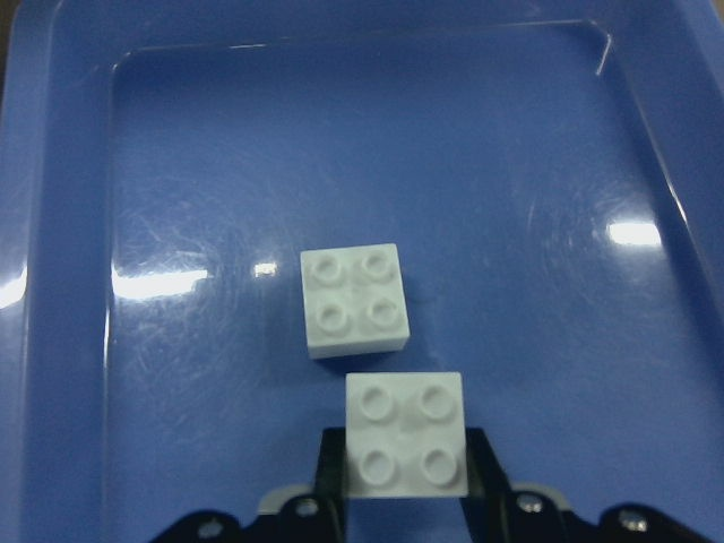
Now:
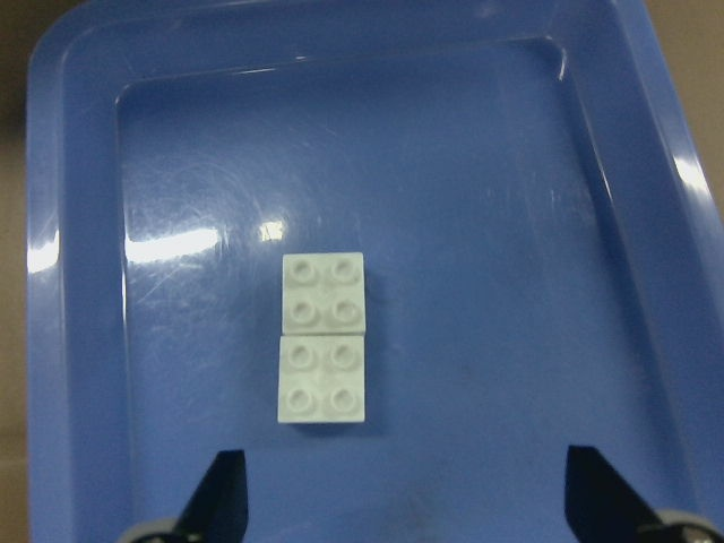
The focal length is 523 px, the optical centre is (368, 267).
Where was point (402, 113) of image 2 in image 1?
[434, 95]
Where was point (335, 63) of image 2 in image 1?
[359, 40]
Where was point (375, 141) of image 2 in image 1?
[404, 123]
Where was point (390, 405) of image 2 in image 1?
hidden
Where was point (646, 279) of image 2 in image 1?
[721, 281]
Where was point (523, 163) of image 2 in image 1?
[571, 151]
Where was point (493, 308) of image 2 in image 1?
[547, 312]
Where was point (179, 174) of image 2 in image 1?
[177, 152]
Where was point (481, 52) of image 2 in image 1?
[519, 35]
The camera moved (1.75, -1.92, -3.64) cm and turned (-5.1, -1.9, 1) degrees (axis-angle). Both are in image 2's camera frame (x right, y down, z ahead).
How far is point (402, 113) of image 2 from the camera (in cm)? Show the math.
Same point in image 1: (434, 95)
Lens distortion: small
Corrected for the turn = (434, 95) rotated by (5.1, 1.9, -1) degrees = (451, 39)
Disparity in y = 39 − 113 = -74 px
Pixels from centre = 39 − 267 = -228 px
Depth = (focal length × move down − pixels from centre × move ahead) ÷ disparity = (523 × (-1.92) − (-228) × (-3.64)) ÷ (-74) = (-1004.16 − 829.92) ÷ (-74) = -1834.08 ÷ (-74) = 24.8 cm
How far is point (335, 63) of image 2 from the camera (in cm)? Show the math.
Same point in image 1: (359, 40)
Lens distortion: small
Corrected for the turn = (359, 40) rotated by (5.1, 1.9, -1) degrees = (372, -18)
Disparity in y = -18 − 63 = -81 px
Pixels from centre = -18 − 267 = -285 px
Depth = (focal length × move down − pixels from centre × move ahead) ÷ disparity = (523 × (-1.92) − (-285) × (-3.64)) ÷ (-81) = (-1004.16 − 1037.4) ÷ (-81) = -2041.56 ÷ (-81) = 25.2 cm
